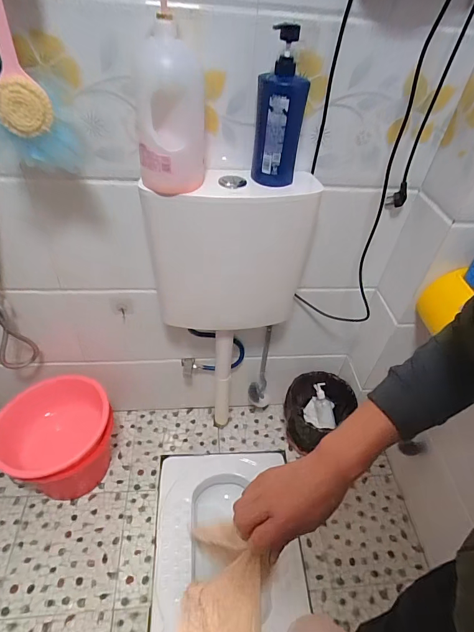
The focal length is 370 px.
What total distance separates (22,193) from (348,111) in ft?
2.313

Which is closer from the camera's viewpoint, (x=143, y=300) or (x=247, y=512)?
(x=247, y=512)

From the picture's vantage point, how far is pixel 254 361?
4.095ft

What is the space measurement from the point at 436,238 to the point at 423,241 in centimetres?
3.6

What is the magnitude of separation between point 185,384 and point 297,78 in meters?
0.963

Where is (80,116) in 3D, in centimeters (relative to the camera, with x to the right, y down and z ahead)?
(-29.3, -37.3, 69.3)

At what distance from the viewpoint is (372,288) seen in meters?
1.090

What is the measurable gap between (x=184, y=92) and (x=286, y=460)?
1158 mm

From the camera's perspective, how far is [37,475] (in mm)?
928

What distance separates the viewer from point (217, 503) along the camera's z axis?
4.092 feet

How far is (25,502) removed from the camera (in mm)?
1126

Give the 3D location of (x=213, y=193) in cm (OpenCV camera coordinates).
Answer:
(-4.5, -23.2, 70.3)

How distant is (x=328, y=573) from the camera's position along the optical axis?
3.496 ft

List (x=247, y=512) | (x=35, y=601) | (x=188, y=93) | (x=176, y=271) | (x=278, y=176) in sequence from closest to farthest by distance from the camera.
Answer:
(x=247, y=512), (x=188, y=93), (x=278, y=176), (x=176, y=271), (x=35, y=601)

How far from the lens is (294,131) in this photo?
2.364 ft

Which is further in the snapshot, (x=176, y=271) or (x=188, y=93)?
(x=176, y=271)

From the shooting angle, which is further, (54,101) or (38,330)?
(38,330)

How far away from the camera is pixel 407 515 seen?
117.8 centimetres

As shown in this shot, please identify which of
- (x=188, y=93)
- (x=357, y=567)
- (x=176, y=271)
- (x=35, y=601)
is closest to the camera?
(x=188, y=93)

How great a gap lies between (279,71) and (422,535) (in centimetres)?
130.8

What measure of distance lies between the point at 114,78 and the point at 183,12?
15.8 centimetres

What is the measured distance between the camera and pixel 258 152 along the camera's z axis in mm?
704

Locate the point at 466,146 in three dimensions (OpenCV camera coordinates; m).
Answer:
(0.462, -0.341, 0.746)
